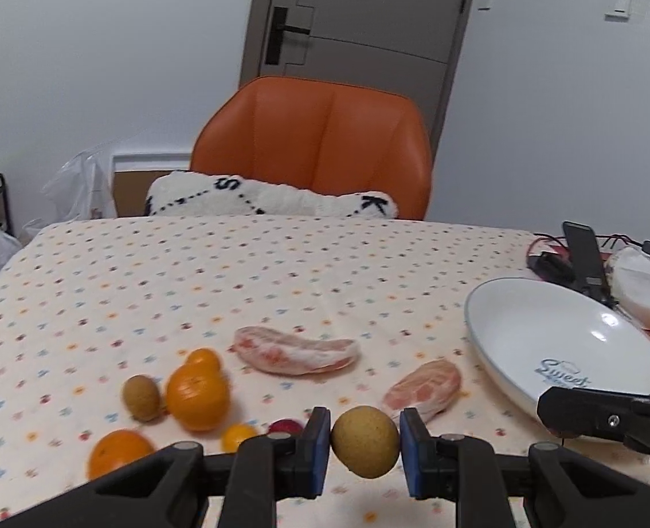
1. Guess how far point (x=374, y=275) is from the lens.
43.2 cm
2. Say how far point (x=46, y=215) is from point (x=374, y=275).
170.0 cm
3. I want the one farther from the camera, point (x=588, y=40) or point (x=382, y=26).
Point (x=382, y=26)
